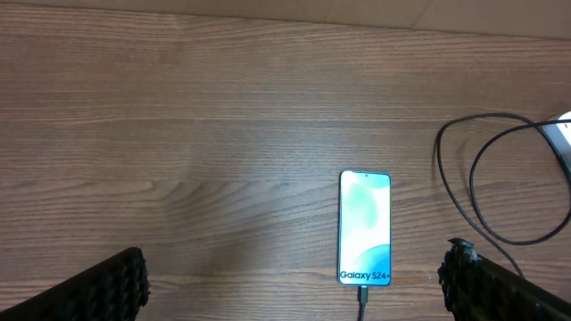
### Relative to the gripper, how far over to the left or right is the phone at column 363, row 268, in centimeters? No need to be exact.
11 centimeters right

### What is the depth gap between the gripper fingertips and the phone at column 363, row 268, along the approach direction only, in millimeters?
About 224 millimeters

